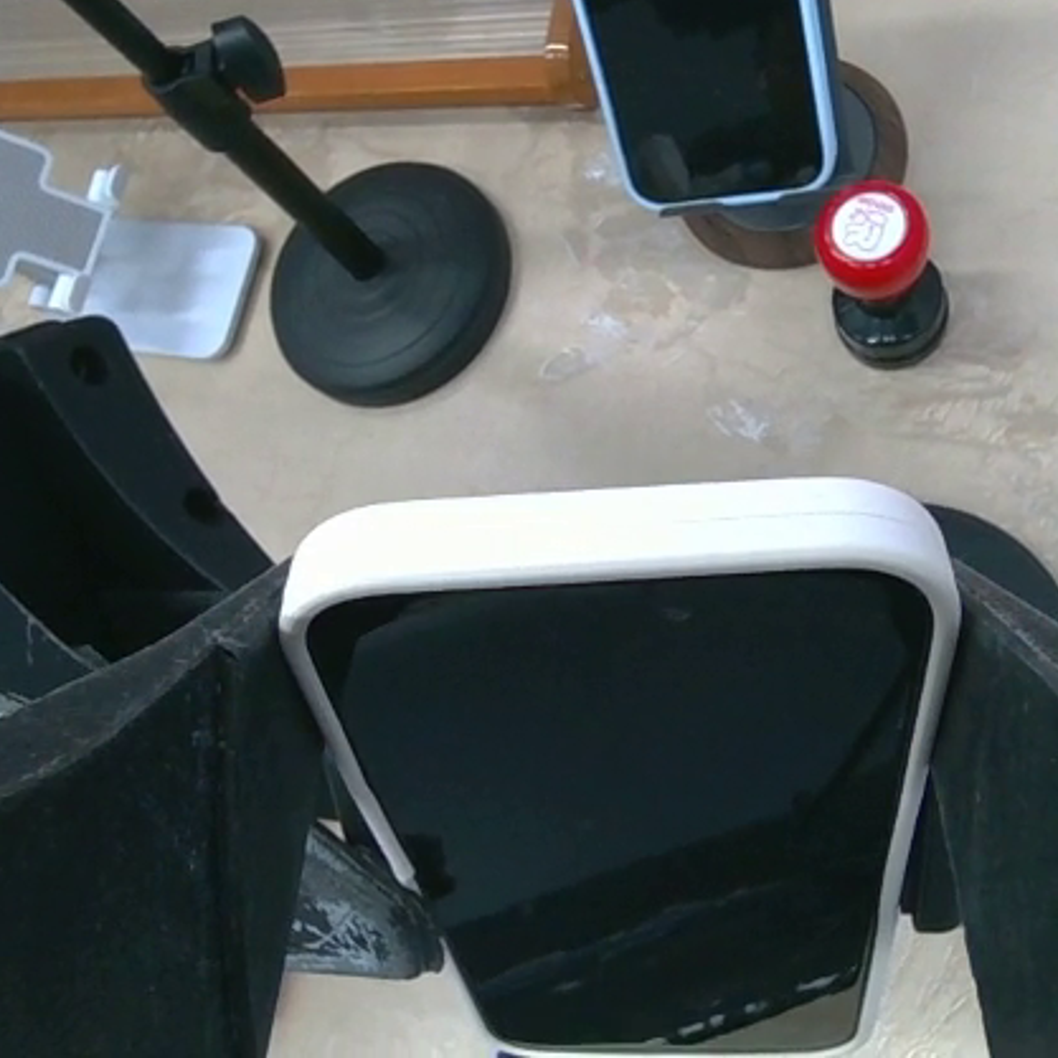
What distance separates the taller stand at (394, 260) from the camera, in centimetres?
46.5 cm from the camera.
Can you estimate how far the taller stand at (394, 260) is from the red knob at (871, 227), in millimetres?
Straight line: 215 mm.
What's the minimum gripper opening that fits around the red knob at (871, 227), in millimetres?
Probably around 33 mm.
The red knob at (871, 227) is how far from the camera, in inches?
13.5 in.
